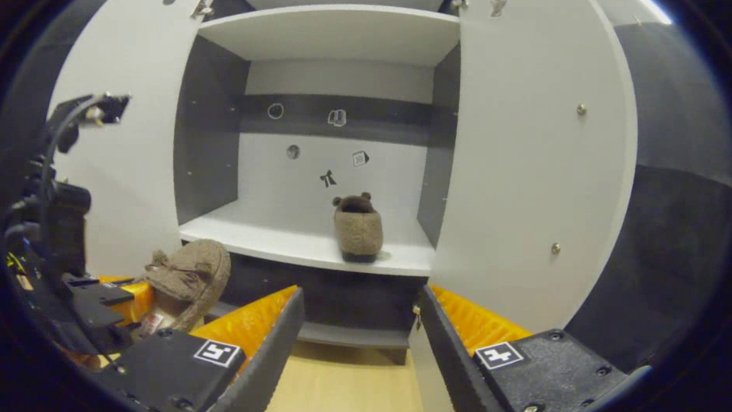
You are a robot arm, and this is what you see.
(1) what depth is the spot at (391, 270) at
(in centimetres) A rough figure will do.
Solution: 37 centimetres
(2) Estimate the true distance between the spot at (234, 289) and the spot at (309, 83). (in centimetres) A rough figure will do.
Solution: 61 centimetres
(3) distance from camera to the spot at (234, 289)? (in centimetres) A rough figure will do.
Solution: 50 centimetres
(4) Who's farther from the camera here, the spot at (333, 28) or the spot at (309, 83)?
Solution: The spot at (309, 83)
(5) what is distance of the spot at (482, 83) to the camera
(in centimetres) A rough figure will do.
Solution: 24 centimetres
